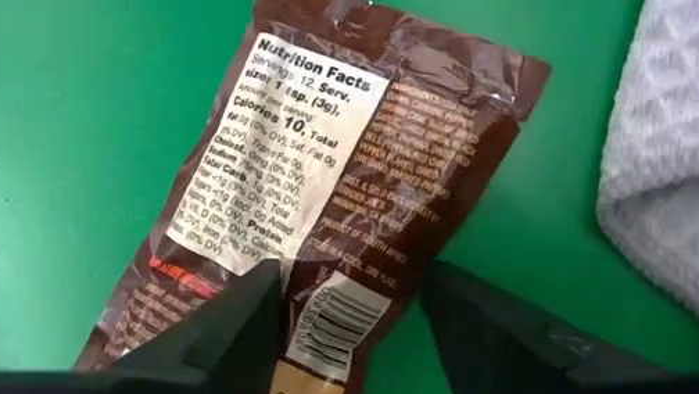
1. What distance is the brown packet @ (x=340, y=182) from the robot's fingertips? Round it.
About 3 centimetres
